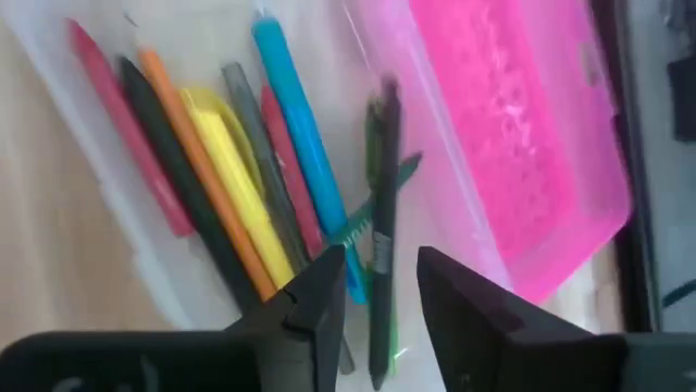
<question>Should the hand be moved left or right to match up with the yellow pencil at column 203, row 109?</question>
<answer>Going by the photo, left.</answer>
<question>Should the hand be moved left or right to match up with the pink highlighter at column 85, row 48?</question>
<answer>Going by the photo, left.</answer>
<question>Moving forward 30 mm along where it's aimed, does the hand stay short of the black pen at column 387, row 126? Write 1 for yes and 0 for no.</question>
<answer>1</answer>
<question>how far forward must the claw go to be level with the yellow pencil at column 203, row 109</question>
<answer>4.6 cm or so.</answer>
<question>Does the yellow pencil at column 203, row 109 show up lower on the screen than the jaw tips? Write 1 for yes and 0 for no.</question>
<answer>0.</answer>
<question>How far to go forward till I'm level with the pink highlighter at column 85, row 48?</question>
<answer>It's 4.0 cm.</answer>
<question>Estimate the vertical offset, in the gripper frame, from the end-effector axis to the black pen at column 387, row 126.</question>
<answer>Move 2.8 cm up.</answer>
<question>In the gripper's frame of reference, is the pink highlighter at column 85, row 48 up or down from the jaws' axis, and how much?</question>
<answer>You'd move 6.1 cm up.</answer>
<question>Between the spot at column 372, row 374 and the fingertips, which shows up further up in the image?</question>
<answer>In the image, the fingertips appear further up.</answer>
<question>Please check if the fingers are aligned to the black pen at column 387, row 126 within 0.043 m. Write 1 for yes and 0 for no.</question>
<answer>1</answer>
